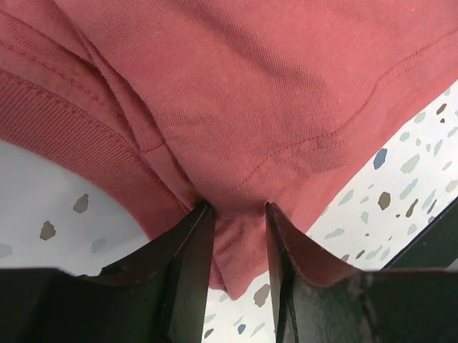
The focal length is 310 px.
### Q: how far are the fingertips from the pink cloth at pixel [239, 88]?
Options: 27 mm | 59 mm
59 mm

